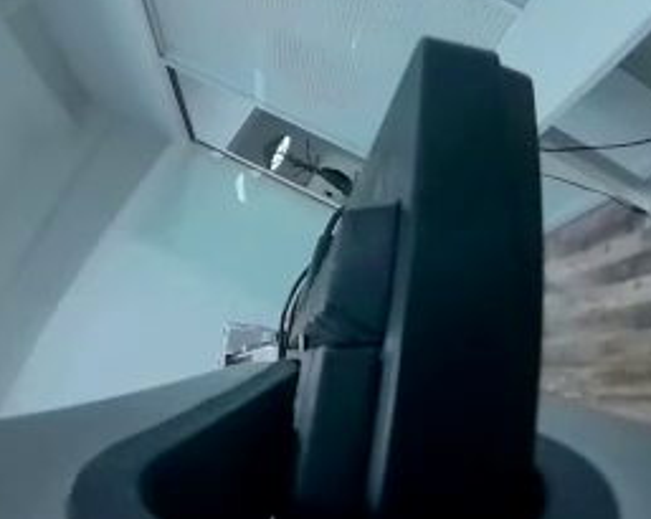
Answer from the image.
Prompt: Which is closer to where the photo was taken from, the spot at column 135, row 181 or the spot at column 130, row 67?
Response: The spot at column 130, row 67

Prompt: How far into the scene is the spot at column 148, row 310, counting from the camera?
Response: 2.56 m

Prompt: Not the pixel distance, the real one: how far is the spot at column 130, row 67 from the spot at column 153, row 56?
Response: 0.36 m

